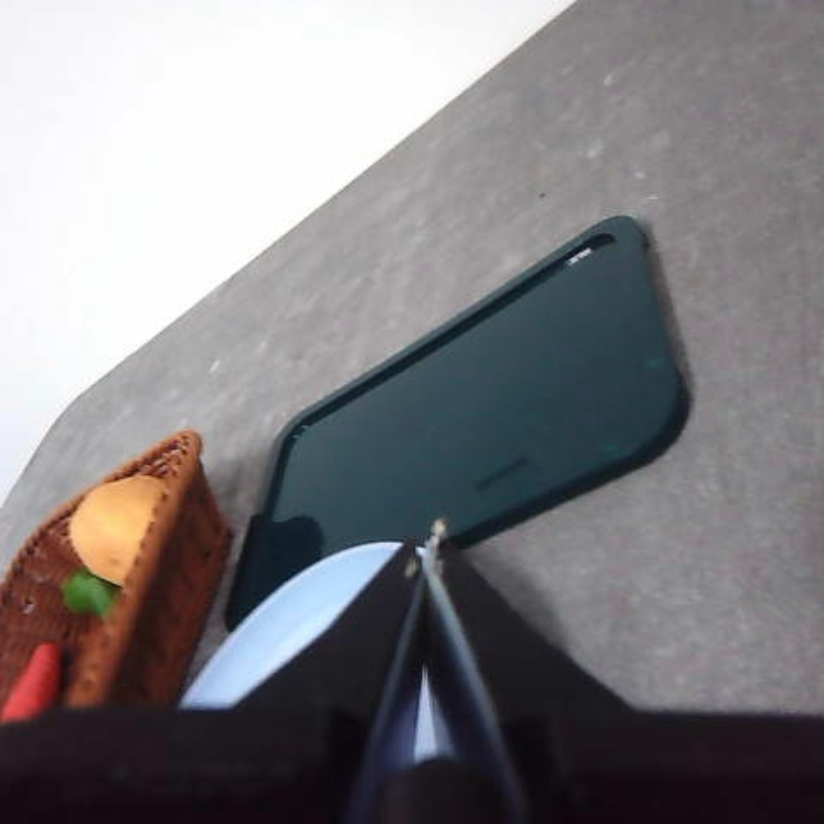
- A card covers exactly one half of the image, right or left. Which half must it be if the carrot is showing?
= right
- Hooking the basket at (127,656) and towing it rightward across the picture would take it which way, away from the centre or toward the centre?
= toward the centre
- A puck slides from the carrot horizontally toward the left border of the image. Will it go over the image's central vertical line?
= no
